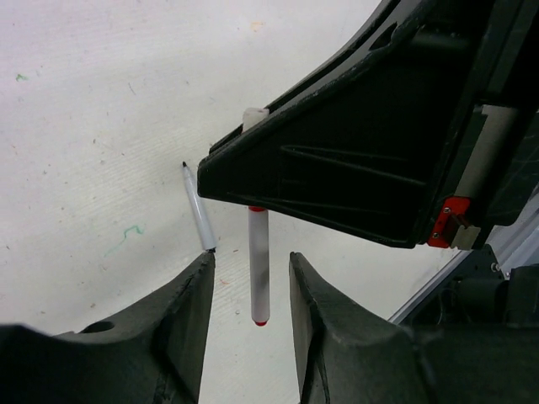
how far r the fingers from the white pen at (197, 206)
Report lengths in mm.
168 millimetres.
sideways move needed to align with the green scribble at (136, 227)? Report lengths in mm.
110 millimetres left.
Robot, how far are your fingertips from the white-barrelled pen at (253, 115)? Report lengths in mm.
63 millimetres.
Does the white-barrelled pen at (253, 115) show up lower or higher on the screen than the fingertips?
Higher.
